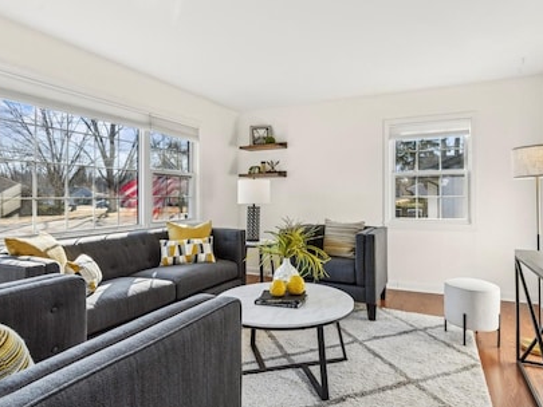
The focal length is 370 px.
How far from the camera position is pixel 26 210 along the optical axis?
301cm

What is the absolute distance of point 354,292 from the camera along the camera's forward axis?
325cm

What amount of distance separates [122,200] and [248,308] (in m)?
2.18

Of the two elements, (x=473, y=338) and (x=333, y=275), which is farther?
(x=333, y=275)

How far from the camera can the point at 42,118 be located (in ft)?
10.3

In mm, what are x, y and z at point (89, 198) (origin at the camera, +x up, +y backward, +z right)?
(47, -3497, -1683)

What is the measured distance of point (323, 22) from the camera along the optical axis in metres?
2.58

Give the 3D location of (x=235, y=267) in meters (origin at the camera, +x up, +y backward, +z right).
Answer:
(-0.63, -3.65, -0.35)

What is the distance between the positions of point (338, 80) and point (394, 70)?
0.61m

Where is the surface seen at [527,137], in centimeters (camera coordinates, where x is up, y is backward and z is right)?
(68, -363, 263)

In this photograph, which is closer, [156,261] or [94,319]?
[94,319]

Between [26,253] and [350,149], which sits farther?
[350,149]

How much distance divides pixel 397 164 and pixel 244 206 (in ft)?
7.17

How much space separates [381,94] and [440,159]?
1.04m

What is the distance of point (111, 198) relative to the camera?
3705 millimetres

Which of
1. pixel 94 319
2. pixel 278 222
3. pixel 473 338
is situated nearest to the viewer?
pixel 94 319

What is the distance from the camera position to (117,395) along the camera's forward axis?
2.42 feet

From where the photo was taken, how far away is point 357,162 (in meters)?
4.47

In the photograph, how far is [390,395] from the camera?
1980mm

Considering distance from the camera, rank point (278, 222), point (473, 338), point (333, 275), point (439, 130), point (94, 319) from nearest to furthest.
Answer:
point (94, 319)
point (473, 338)
point (333, 275)
point (439, 130)
point (278, 222)

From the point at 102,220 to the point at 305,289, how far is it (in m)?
2.19

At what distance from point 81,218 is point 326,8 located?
2.73 m

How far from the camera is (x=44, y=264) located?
2145mm
